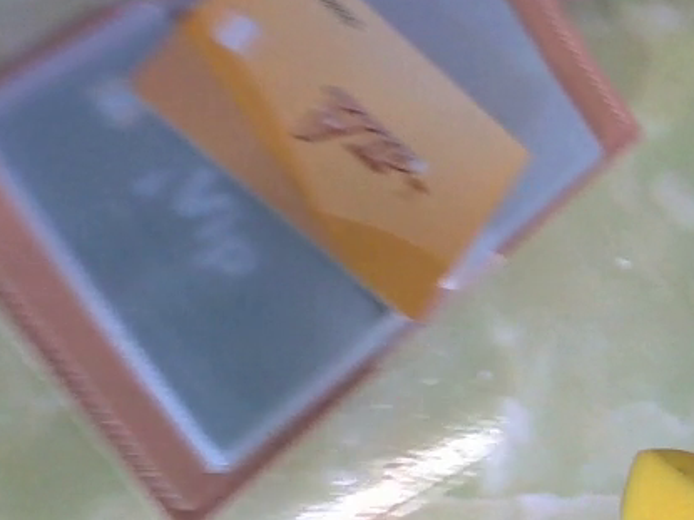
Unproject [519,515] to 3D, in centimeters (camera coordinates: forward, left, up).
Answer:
(17.8, -4.5, -6.7)

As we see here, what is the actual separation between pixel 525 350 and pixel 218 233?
0.293 feet

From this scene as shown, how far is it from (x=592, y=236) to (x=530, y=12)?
0.210 ft

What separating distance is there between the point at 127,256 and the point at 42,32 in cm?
5.5

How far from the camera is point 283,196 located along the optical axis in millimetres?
149

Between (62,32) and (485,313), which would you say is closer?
(62,32)

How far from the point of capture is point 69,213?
0.135 m

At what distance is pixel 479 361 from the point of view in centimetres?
17.6

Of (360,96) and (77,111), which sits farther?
(360,96)

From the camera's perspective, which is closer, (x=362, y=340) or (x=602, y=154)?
(x=362, y=340)

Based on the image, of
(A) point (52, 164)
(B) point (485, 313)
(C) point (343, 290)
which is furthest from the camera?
(B) point (485, 313)

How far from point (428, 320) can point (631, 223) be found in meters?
0.070

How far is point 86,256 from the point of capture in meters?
0.136

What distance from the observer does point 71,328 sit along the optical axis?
0.443 feet

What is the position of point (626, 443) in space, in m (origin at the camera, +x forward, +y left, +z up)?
(0.190, -0.077, -0.051)

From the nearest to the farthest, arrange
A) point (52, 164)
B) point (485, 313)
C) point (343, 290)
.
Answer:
point (52, 164), point (343, 290), point (485, 313)

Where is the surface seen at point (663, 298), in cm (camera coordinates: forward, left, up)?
(19.7, -9.0, -1.1)

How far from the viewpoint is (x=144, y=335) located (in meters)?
0.139

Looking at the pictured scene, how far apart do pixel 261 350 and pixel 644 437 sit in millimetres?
115

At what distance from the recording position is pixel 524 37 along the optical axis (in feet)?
0.585

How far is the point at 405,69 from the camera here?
161 millimetres

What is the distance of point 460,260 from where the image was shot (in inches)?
6.44

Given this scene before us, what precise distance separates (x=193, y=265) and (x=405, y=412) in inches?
2.59
